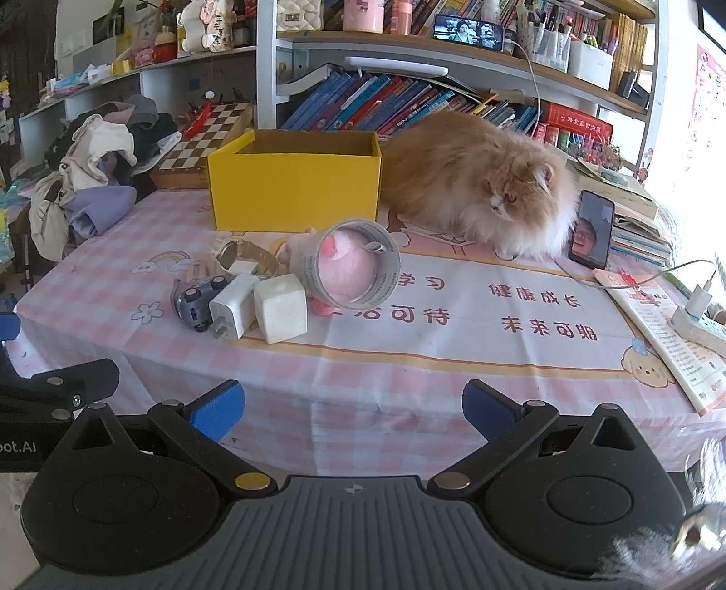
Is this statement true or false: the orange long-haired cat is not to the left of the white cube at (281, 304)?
true
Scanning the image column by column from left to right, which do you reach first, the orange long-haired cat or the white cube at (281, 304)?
the white cube
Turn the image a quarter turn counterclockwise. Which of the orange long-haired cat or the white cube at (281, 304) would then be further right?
the white cube
